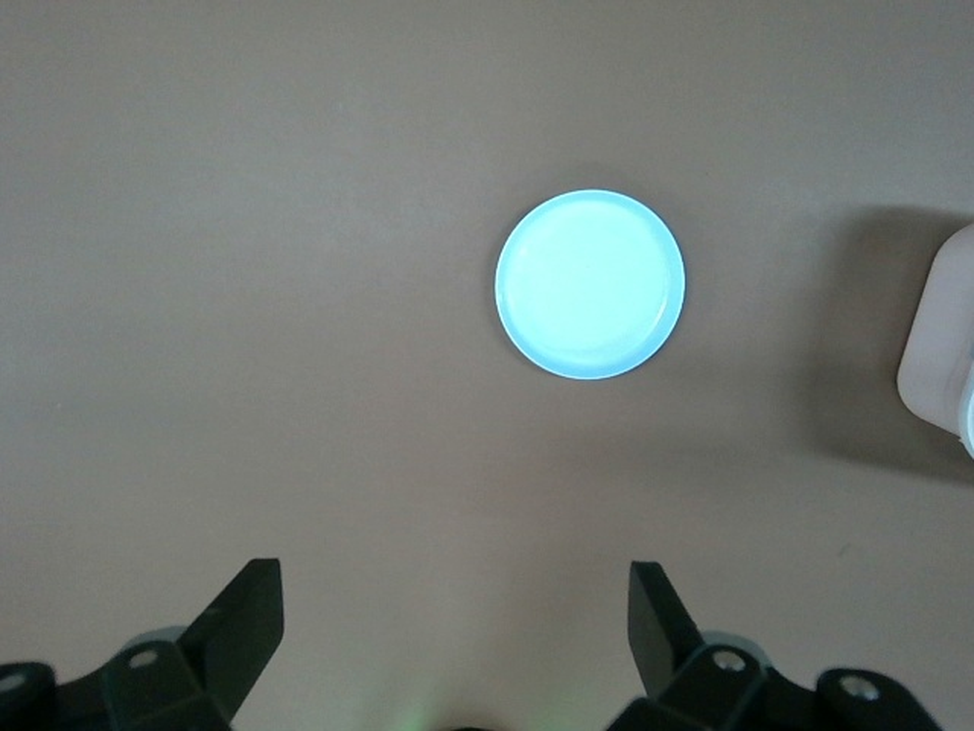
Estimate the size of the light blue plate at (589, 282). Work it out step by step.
Physical span ≈ 18.6 cm
Edge pixels: (495, 284), (684, 284)
Apparent span = 684 − 495 = 189 px
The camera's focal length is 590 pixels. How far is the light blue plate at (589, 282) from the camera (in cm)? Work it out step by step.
Distance = focal length × physical span / apparent span = 590 × 18.6 / 189 = 58.1 cm
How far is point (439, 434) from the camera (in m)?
0.64
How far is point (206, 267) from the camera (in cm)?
62.7
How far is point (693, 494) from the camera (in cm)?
62.9
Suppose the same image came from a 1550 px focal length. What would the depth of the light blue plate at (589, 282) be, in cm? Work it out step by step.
Distance = focal length × physical span / apparent span = 1550 × 18.6 / 189 = 152.5 cm
